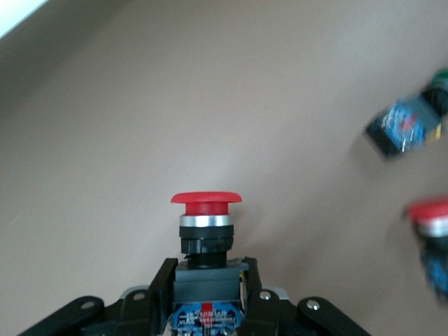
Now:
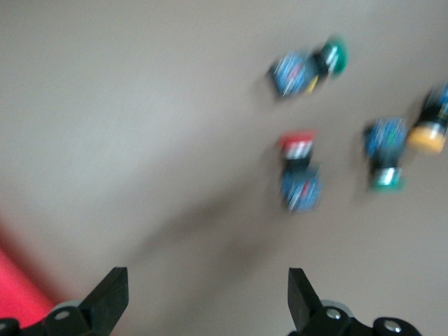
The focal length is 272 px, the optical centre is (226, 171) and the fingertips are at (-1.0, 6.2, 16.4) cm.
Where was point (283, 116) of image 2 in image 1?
[403, 177]
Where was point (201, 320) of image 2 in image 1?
out of view
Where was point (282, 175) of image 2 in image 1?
[423, 257]
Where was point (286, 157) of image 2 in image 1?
[424, 234]
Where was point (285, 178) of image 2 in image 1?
[435, 265]
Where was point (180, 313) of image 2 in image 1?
out of view
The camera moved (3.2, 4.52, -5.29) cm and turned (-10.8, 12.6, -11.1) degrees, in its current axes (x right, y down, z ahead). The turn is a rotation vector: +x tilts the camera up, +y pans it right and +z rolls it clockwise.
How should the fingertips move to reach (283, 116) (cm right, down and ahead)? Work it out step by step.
Same point in image 1: (403, 177)
Lens distortion: small
With the camera's turn undone = (403, 177) rotated by (10.8, -12.6, 11.1) degrees = (329, 153)
Parallax in x = 329 - 283 = 46 px
Pixels from centre = 329 - 226 = 103 px
Depth = (focal length · move right - pixels from centre · move ahead) / parallax = (272 · 3.2 - 103 · (-5.29)) / 46 = (870.4 - (-544.87)) / 46 = 1415.27 / 46 = 30.8 cm
Right of the camera = (x - centre x) · depth / focal length = (283 - 226) · 30.8 / 272 = 6.5 cm
Down from the camera = (y - centre y) · depth / focal length = (116 - 171) · 30.8 / 272 = -6.2 cm
Offset = (right, down, depth) - fingertips = (6.5, -6.2, 30.8) - (-1.0, 6.2, 16.4) = (7.5, -12.4, 14.4) cm
Between the fingers? no
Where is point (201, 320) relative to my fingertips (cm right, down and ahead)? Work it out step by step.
Same point in image 1: out of view, so can't triangulate
Depth ≈ 30.3 cm
Right of the camera ≈ -2.7 cm
Down from the camera ≈ 16.9 cm
Offset = (right, down, depth) - fingertips = (-2.7, 16.9, 30.3) - (-1.0, 6.2, 16.4) = (-1.7, 10.7, 13.9) cm
Between the fingers? no
